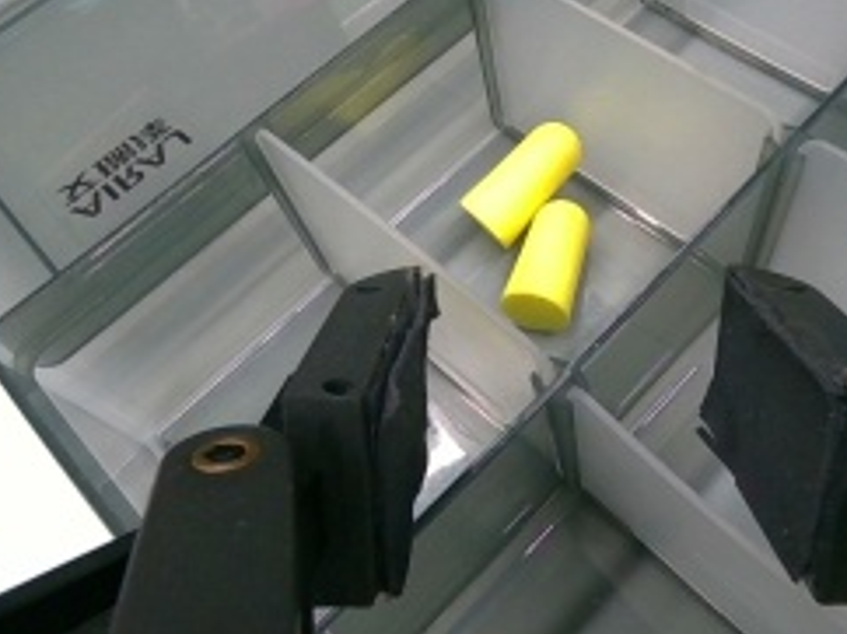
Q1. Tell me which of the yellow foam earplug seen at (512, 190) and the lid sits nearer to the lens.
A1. the yellow foam earplug

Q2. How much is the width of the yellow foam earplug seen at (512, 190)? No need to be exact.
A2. 0.01 m

